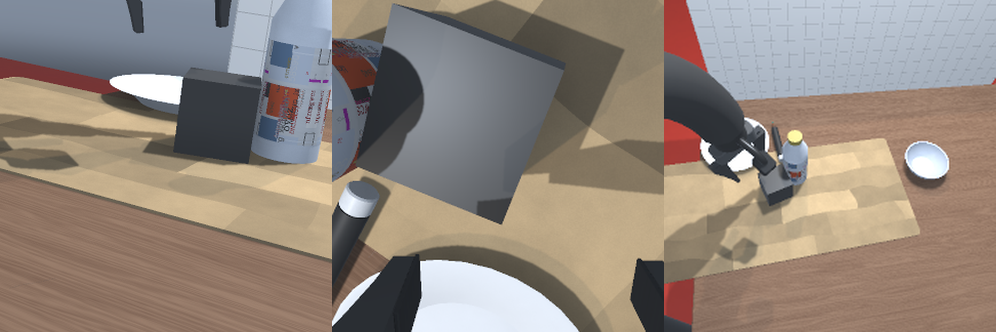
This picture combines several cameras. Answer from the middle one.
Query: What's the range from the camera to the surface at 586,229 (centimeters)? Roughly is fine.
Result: It's about 20 centimeters away.
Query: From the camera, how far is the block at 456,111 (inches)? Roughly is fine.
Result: 5 inches or so.
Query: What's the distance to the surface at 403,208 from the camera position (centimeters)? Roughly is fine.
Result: The camera is 22 centimeters from the surface at 403,208.
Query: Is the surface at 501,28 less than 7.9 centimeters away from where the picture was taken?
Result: No
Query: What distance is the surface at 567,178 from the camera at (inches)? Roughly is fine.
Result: Depth: 8 inches.
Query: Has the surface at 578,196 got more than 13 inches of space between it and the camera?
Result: No
